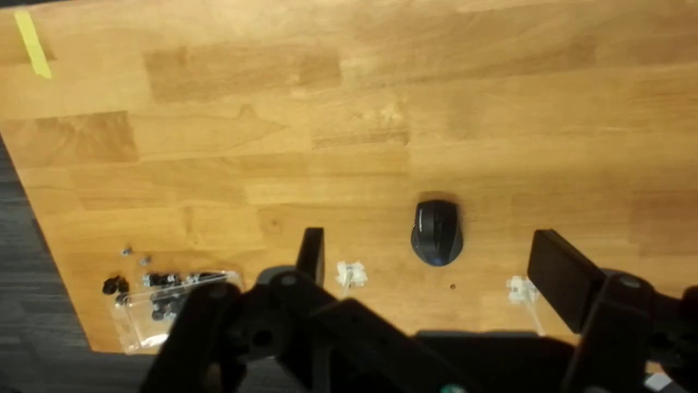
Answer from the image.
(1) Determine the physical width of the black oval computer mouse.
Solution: 6.9 cm
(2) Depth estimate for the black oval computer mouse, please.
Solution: 53.7 cm
